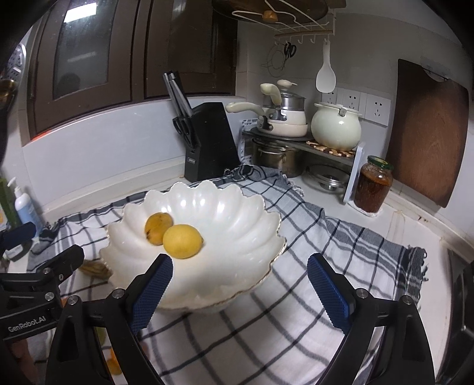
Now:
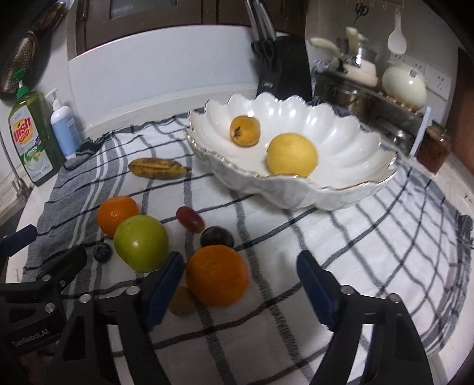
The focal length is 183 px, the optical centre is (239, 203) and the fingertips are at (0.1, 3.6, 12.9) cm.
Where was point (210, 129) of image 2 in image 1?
[128, 234]
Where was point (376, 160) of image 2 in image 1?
[272, 247]
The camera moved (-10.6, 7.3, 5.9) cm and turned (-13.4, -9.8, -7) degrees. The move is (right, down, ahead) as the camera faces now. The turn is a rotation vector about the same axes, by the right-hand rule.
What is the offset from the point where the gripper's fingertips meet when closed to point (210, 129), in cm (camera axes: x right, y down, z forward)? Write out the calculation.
In image 1: (128, 234)
Lens distortion: too large to triangulate
Depth ≈ 25.4 cm
Right of the camera ≈ -4.3 cm
Down from the camera ≈ -11.0 cm
From the fingertips = (right, down, depth) − fingertips = (-4.3, -11.0, 25.4) − (0.1, 3.6, 12.9) = (-4.4, -14.6, 12.5) cm
Between the fingers? no
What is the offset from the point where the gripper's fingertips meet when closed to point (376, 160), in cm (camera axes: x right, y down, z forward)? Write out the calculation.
In image 1: (272, 247)
Lens distortion: too large to triangulate
Depth ≈ 19.8 cm
Right of the camera ≈ 19.2 cm
Down from the camera ≈ -6.1 cm
From the fingertips = (right, down, depth) − fingertips = (19.2, -6.1, 19.8) − (0.1, 3.6, 12.9) = (19.1, -9.7, 6.9) cm
Between the fingers? no
